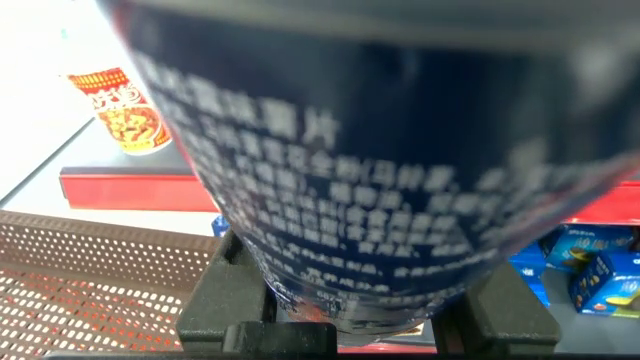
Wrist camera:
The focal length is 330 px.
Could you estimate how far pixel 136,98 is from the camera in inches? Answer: 13.4
